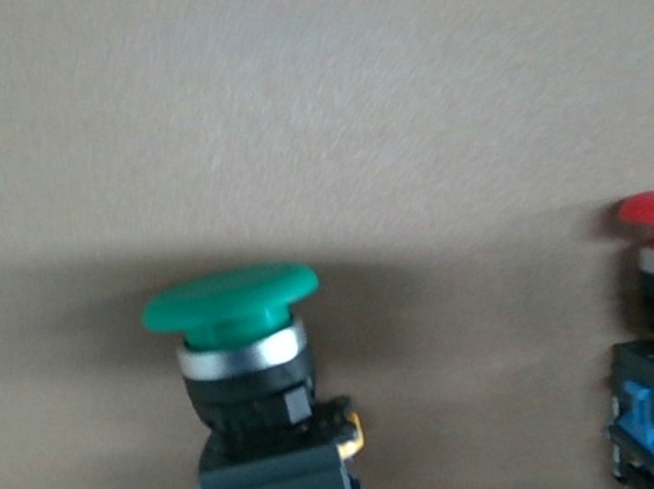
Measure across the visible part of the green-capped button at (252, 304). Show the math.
Real size: about 3.7 cm
Edges: (147, 328), (313, 291)
Size in the image = sqrt((313 - 147)^2 + (328 - 291)^2) = 170 px
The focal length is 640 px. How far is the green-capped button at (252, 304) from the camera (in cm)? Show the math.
Distance = focal length * real size / size in the image = 640 * 3.7 / 170 = 13.9 cm
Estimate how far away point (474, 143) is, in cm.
15.6
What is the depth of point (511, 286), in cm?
16.2
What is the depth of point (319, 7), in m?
0.15
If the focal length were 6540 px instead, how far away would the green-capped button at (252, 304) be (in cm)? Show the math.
Distance = focal length * real size / size in the image = 6540 * 3.7 / 170 = 142.3 cm
